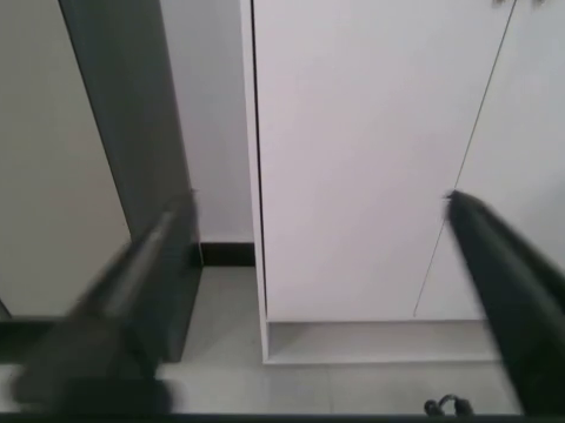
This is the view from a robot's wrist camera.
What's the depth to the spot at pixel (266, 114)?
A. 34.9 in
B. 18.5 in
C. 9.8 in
B.

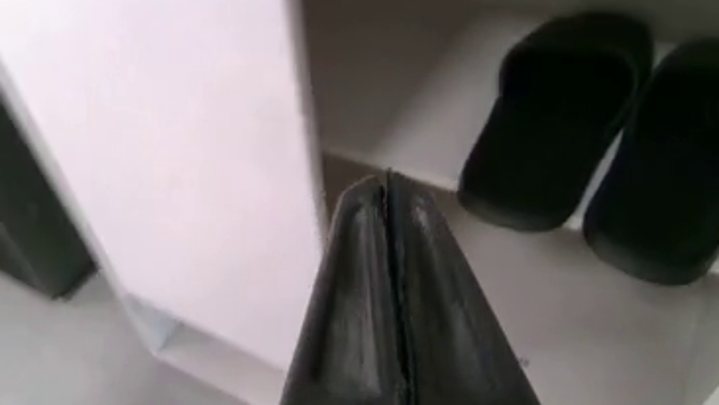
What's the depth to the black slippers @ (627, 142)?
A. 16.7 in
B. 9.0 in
A.

